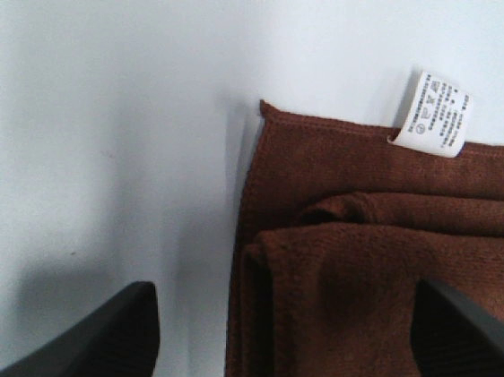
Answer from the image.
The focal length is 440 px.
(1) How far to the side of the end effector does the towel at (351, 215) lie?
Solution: right by 0.024 meters
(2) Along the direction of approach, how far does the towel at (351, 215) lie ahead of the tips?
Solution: about 0.040 meters
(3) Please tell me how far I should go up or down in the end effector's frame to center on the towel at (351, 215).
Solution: up by 0.011 meters
